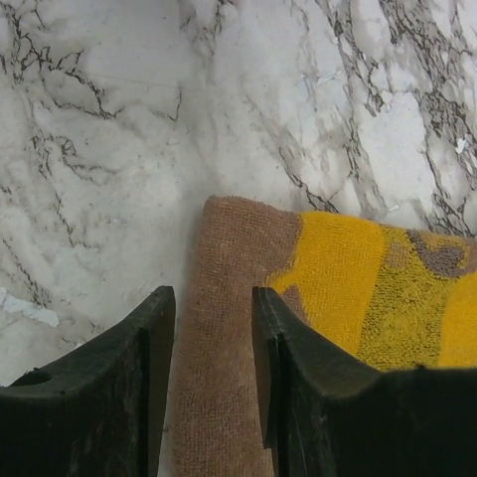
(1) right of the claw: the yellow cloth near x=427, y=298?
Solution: yes
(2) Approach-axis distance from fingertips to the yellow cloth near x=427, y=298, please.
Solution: Approx. 2.8 cm.
